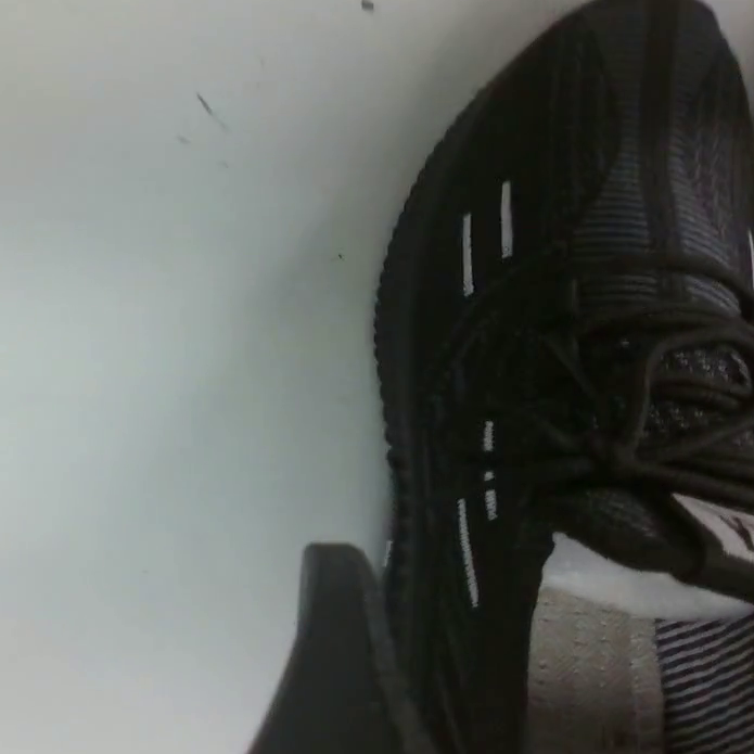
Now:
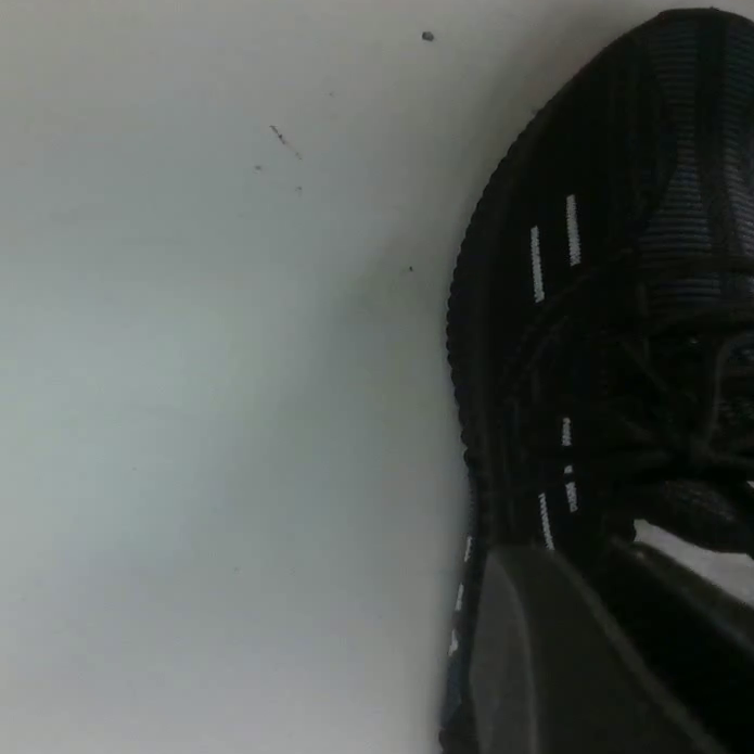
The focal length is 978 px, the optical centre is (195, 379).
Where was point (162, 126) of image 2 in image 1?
[80, 92]
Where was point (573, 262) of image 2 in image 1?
[505, 253]
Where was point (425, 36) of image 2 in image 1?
[365, 5]
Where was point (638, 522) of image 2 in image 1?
[557, 535]
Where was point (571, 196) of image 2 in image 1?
[506, 184]
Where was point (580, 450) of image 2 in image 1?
[501, 456]
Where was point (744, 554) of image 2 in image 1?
[665, 573]
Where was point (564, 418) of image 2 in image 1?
[487, 421]
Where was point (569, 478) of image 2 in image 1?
[488, 485]
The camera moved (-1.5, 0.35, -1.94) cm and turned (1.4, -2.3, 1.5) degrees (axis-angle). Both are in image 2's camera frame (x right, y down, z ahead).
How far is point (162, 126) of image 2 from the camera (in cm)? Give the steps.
In image 1: (80, 92)
Lens distortion: small
With the camera's turn undone = (80, 92) rotated by (-1.4, 2.3, -1.5) degrees = (113, 121)
Disparity in x = 113 - 162 = -49 px
Pixels from centre = 113 - 195 = -82 px
Depth = (focal length * move right - pixels from centre * move ahead) / disparity = (978 * (-1.5) - (-82) * (-1.94)) / (-49) = (-1467 - 159.08) / (-49) = -1626.08 / (-49) = 33.2 cm
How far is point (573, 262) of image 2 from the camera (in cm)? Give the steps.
In image 1: (505, 253)
Lens distortion: small
With the camera's turn undone = (505, 253) rotated by (-1.4, 2.3, -1.5) degrees = (545, 267)
Disparity in x = 545 - 573 = -28 px
Pixels from centre = 545 - 195 = 350 px
Depth = (focal length * move right - pixels from centre * move ahead) / disparity = (978 * (-1.5) - 350 * (-1.94)) / (-28) = (-1467 - (-679)) / (-28) = -788 / (-28) = 28.1 cm
